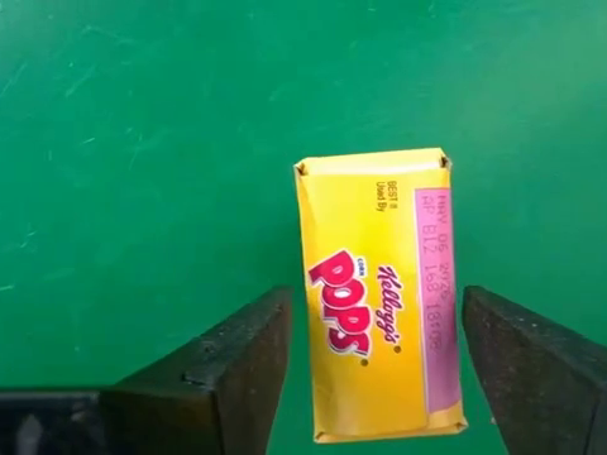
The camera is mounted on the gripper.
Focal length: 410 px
Looking at this photo, what's the depth of the spot at 86,127?
Its depth is about 0.23 meters.
Looking at this photo, what's the depth of the green mat seen at 84,151?
Its depth is about 0.23 meters.
Looking at this photo, what's the depth of the spot at 85,348?
Its depth is about 0.23 meters.
Looking at this photo, what's the depth of the spot at 244,148?
Its depth is about 0.23 meters.
